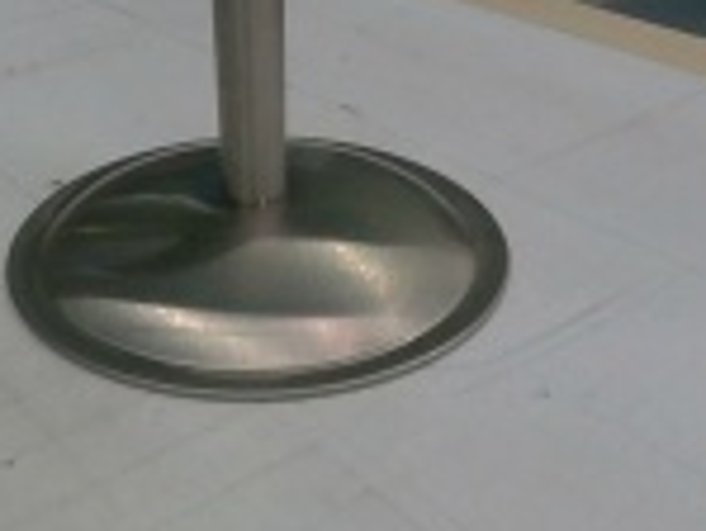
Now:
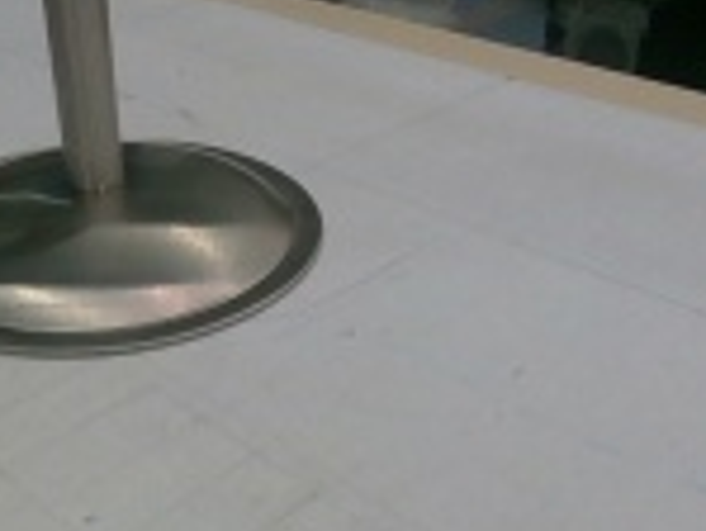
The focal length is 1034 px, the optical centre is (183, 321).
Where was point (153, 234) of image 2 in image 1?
[318, 255]
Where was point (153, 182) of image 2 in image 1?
[317, 191]
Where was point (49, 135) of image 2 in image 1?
[203, 127]
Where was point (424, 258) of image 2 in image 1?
[630, 303]
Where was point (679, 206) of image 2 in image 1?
out of view
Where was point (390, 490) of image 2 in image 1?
out of view
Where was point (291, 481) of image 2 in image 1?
out of view
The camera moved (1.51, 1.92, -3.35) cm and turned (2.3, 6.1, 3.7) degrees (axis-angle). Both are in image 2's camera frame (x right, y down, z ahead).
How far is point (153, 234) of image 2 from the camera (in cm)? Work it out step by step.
Match in image 1: (318, 255)
Lens distortion: small
Without the rotation = (318, 255) rotated by (-2.3, -6.1, -3.7) degrees = (204, 292)
Parallax in y = 292 − 234 = 58 px
Pixels from centre = 292 − 321 = -29 px
Depth = (focal length × move down − pixels from centre × move ahead) ÷ parallax = (1034 × 1.92 − (-29) × (-3.35)) ÷ 58 = (1985.28 − 97.15) ÷ 58 = 1888.13 ÷ 58 = 32.6 cm
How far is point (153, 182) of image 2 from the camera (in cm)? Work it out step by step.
Match in image 1: (317, 191)
Lens distortion: small
Without the rotation = (317, 191) rotated by (-2.3, -6.1, -3.7) degrees = (199, 229)
Parallax in y = 229 − 182 = 47 px
Pixels from centre = 229 − 321 = -92 px
Depth = (focal length × move down − pixels from centre × move ahead) ÷ parallax = (1034 × 1.92 − (-92) × (-3.35)) ÷ 47 = (1985.28 − 308.2) ÷ 47 = 1677.08 ÷ 47 = 35.7 cm
